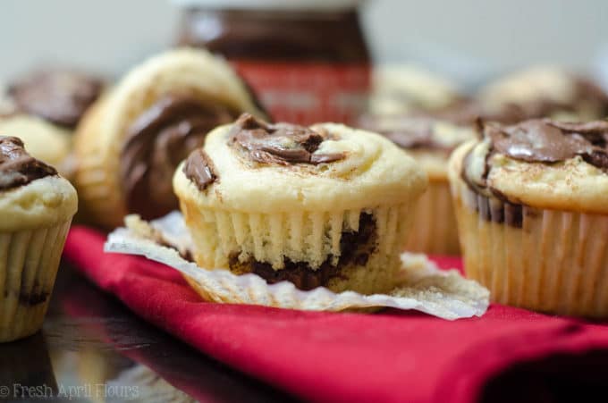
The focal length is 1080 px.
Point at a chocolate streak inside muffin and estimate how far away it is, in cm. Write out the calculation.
Position in the image: (325, 271)
Edge pixels: (231, 269), (375, 242)
Size in pixels = √((375 - 231)² + (269 - 242)²) = 147 px
Physical size ≈ 4.2 cm
Distance from the camera = focal length · physical size / size in pixels = 1080 · 4.2 / 147 = 30.9 cm
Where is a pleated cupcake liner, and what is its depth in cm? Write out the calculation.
Position in the image: (287, 295)
Edge pixels: (105, 249), (485, 306)
Size in pixels = √((485 - 105)² + (306 - 249)²) = 384 px
Physical size ≈ 10.9 cm
Distance from the camera = focal length · physical size / size in pixels = 1080 · 10.9 / 384 = 30.7 cm
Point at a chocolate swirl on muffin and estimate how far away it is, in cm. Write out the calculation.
Position in the image: (164, 149)
Edge pixels: (128, 207), (197, 99)
Size in pixels = √((197 - 128)² + (207 - 99)²) = 128 px
Physical size ≈ 4.8 cm
Distance from the camera = focal length · physical size / size in pixels = 1080 · 4.8 / 128 = 40.5 cm
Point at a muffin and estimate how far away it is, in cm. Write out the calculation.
Position in the image: (300, 203)
Edge pixels: (173, 187), (411, 217)
Size in pixels = √((411 - 173)² + (217 - 187)²) = 240 px
Physical size ≈ 6.8 cm
Distance from the camera = focal length · physical size / size in pixels = 1080 · 6.8 / 240 = 30.6 cm
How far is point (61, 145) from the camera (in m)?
0.43
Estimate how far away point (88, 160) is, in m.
0.42
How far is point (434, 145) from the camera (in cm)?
40.8
